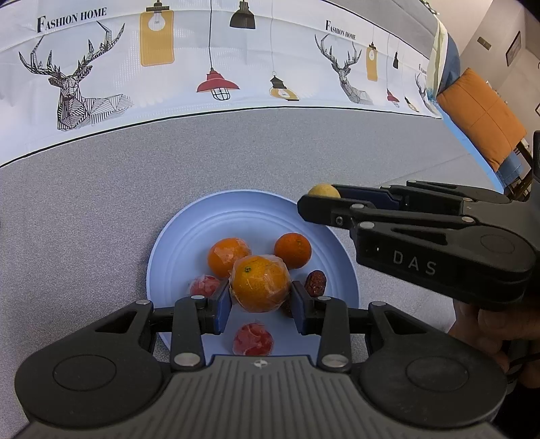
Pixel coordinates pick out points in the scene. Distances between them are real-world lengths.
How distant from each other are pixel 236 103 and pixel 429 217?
14.89 inches

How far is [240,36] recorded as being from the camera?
1.265 feet

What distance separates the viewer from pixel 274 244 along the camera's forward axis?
0.264m

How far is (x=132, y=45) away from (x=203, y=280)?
0.398m

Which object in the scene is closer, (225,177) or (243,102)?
(225,177)

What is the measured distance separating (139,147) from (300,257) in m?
0.240

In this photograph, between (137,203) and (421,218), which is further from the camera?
(137,203)

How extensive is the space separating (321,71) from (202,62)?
0.983ft

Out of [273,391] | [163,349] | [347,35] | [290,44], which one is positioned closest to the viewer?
[273,391]

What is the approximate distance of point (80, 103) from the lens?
10.98 inches

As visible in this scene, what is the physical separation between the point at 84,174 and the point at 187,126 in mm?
158

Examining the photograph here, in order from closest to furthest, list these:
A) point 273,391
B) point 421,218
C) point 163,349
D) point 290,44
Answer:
point 273,391 → point 421,218 → point 163,349 → point 290,44

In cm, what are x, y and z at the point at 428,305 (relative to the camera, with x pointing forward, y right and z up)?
(28.7, 23.4, -11.2)

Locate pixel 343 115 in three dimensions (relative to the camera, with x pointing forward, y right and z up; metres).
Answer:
(0.496, 0.177, 0.242)

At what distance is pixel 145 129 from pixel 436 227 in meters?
0.347

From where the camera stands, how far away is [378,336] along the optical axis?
0.232ft

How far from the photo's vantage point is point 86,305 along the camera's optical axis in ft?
0.571

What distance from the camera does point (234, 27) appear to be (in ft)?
1.210

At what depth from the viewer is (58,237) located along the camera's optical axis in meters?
0.193

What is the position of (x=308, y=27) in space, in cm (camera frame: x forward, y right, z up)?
(44.7, 10.7, 46.5)

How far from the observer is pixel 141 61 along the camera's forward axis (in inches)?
12.50

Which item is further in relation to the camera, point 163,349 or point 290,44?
point 290,44

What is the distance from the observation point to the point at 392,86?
2.295ft
